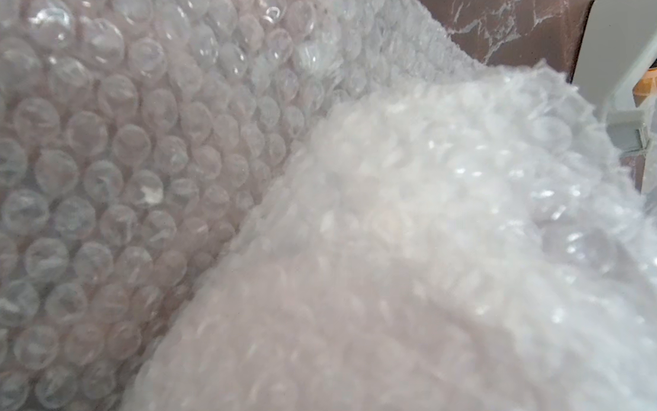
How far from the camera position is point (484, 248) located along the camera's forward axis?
0.230ft

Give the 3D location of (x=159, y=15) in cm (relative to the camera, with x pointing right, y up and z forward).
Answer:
(-4.3, 4.5, 9.9)

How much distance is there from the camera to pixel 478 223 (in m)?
0.073

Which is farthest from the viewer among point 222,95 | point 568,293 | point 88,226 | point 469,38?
point 469,38

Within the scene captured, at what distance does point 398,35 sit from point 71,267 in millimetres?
152

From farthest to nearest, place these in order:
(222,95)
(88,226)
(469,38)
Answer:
(469,38) → (222,95) → (88,226)

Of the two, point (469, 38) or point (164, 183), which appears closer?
point (164, 183)

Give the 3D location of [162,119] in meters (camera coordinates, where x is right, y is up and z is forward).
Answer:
(-0.044, 0.021, 0.100)

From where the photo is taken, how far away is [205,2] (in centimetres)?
10.9

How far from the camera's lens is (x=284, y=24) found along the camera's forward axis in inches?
5.14

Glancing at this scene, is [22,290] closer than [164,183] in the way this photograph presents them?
Yes

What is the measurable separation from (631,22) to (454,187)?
34.3cm

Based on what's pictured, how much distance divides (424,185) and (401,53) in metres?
0.118

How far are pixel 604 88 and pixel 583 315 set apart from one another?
318 millimetres

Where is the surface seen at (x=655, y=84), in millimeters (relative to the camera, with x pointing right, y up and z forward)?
(224, 77, 336)

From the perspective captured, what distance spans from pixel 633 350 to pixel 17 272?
0.112 m

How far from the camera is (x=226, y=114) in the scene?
0.115 meters

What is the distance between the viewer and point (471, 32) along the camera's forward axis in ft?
0.745

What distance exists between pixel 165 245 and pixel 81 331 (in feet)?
0.096

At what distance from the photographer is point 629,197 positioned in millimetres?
84

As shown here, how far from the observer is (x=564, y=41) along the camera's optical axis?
12.95 inches

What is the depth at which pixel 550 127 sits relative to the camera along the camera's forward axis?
91mm

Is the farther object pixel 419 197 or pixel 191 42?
pixel 191 42
